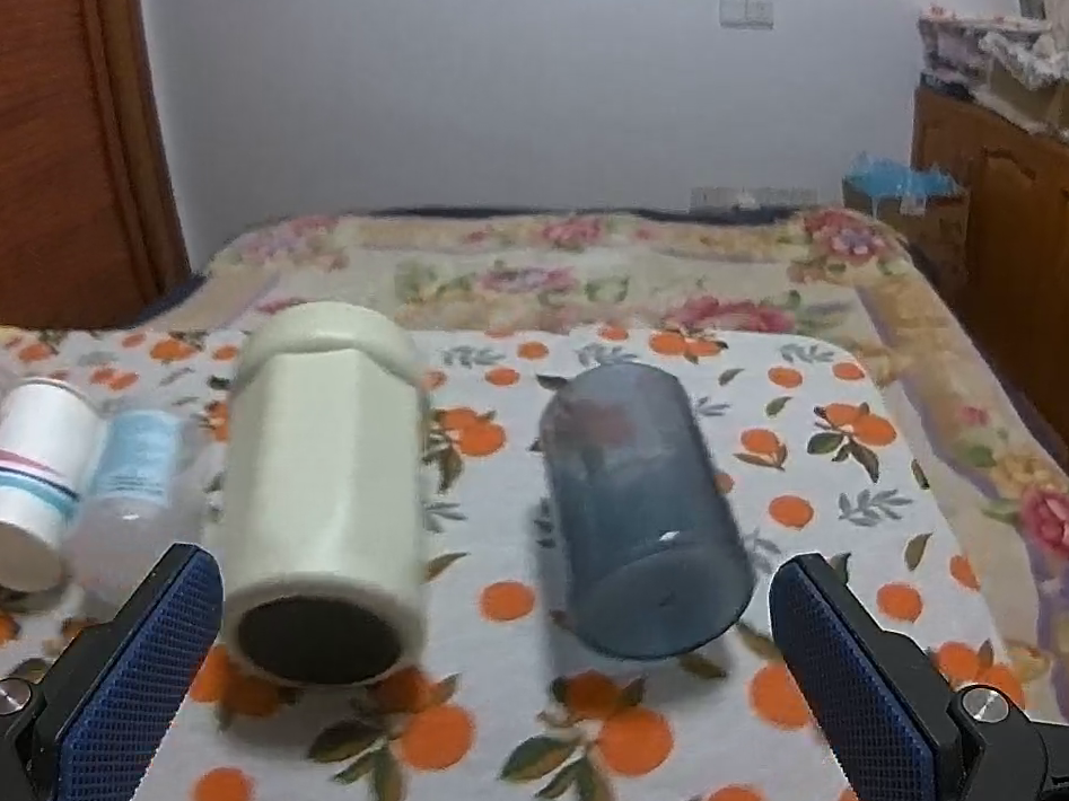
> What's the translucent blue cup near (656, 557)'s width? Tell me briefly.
Close to 5.6 cm.
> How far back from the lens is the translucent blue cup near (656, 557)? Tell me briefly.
Somewhere near 20.1 cm.
